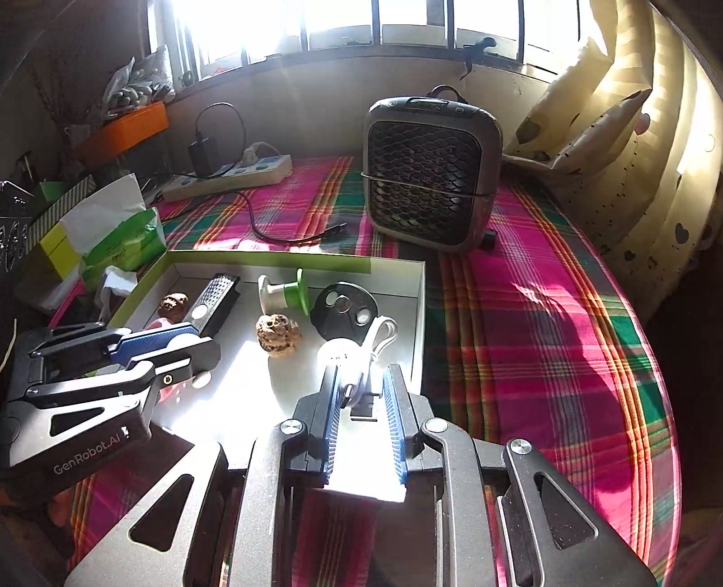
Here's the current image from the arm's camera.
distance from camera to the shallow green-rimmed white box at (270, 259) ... 205 mm
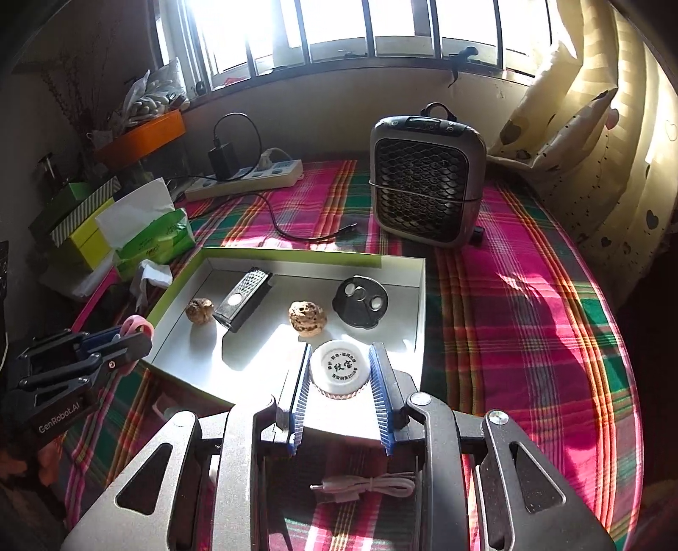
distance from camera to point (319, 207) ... 358 mm
